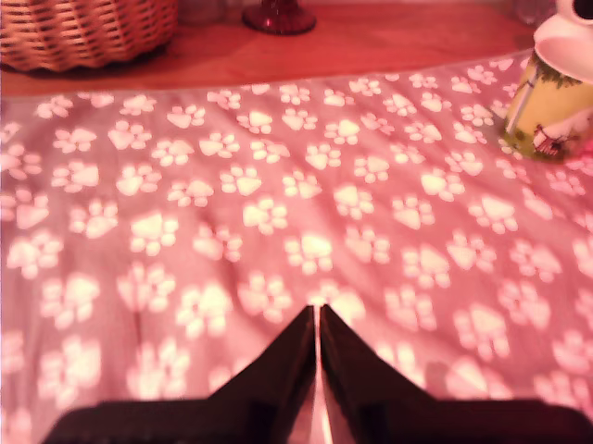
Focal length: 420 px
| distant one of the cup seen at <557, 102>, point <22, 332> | the cup seen at <557, 102> |
